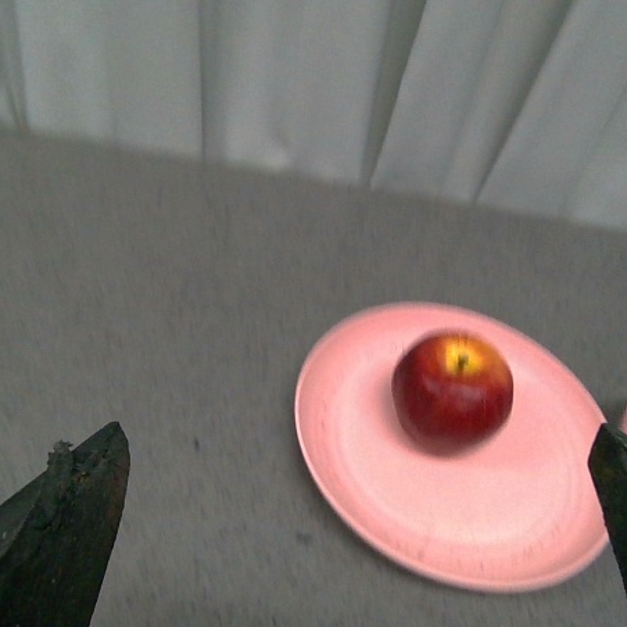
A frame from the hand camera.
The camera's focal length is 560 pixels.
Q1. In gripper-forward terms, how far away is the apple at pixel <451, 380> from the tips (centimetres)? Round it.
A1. 21 centimetres.

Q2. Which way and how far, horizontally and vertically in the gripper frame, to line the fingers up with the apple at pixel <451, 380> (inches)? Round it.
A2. To center the apple at pixel <451, 380> on the tool axis, the gripper moves 3 inches to the right and 5 inches down.

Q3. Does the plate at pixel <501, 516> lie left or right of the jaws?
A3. For the plate at pixel <501, 516>, it's right.

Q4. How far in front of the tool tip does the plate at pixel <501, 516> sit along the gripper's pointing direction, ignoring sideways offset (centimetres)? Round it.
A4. 18 centimetres more.

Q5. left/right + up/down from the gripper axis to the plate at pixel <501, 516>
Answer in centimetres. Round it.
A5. The gripper should go 12 centimetres to the right and 21 centimetres down.

